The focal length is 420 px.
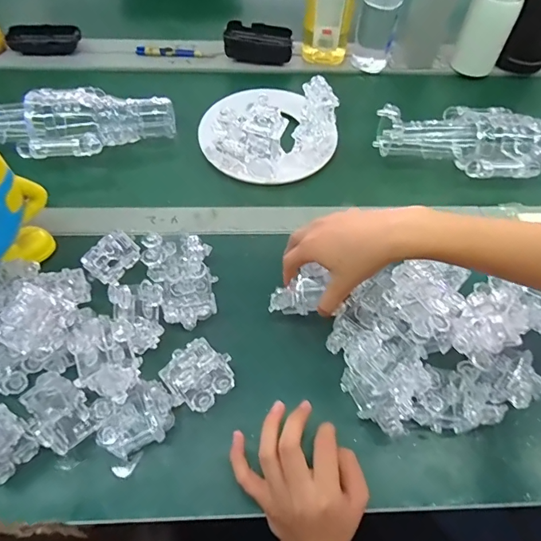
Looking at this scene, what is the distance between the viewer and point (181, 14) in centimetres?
95.4

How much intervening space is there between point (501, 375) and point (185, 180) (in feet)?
1.630

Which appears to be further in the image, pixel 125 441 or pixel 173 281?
pixel 173 281

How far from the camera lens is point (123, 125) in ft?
1.885

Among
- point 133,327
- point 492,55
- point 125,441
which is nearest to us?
point 125,441

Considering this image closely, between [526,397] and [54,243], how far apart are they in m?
0.518

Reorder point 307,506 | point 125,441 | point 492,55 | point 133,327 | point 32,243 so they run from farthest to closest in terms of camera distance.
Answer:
point 492,55 > point 32,243 > point 133,327 > point 125,441 > point 307,506

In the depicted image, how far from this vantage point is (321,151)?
0.567 meters

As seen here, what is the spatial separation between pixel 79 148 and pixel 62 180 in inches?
2.82

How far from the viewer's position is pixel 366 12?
26.60 inches

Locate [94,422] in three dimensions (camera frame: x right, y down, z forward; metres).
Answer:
(-0.150, 0.130, 0.362)

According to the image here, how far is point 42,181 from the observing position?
58.5 cm

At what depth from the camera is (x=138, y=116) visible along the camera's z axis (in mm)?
578

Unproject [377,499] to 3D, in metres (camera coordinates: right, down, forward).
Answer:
(0.095, 0.201, 0.366)

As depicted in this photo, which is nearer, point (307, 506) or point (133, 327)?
point (307, 506)

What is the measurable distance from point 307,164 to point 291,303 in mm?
232

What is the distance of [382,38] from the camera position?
0.718m

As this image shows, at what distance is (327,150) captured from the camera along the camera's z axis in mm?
576

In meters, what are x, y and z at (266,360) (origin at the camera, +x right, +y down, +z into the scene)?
(-0.004, 0.093, 0.437)

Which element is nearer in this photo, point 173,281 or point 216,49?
point 173,281

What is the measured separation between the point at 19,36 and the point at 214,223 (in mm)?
494

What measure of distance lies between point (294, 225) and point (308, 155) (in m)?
0.109

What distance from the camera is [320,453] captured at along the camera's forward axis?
32.7 cm
